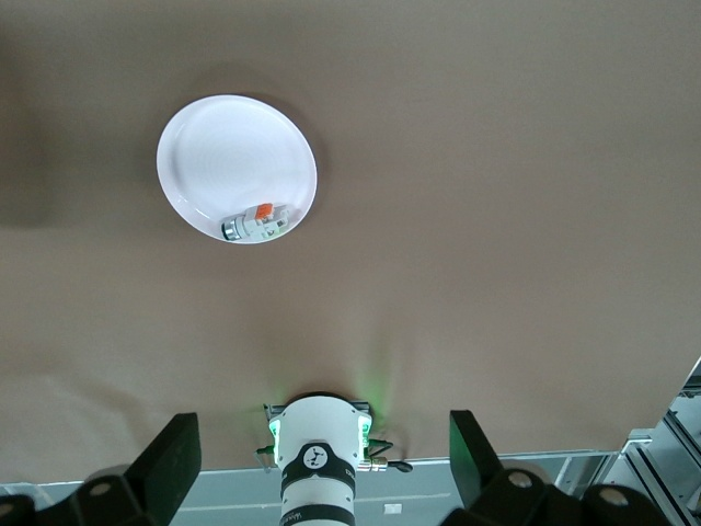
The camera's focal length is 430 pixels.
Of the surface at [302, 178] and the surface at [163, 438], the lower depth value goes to the surface at [163, 438].
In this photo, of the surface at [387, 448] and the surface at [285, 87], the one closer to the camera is the surface at [285, 87].
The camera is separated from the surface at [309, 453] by 67 centimeters.
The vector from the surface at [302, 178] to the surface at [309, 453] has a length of 43 centimeters.
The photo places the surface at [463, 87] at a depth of 47 centimeters.
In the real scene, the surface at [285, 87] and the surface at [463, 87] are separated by 20 centimeters, point to point.
